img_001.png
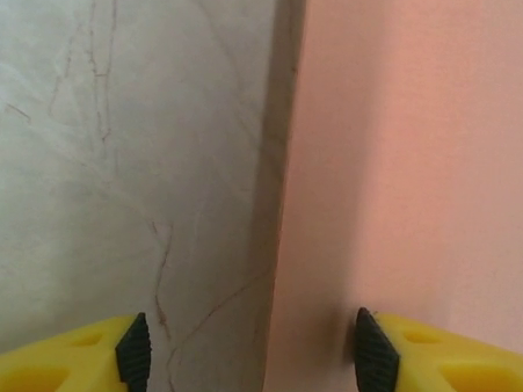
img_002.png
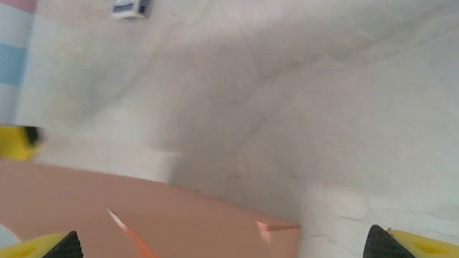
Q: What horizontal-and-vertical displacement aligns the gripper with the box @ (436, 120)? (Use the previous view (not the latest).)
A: You'd go 38 mm right and 40 mm up.
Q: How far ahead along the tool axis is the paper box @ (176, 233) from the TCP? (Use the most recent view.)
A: The paper box @ (176, 233): 57 mm.
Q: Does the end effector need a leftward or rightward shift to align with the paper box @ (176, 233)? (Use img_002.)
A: Left, no doubt.
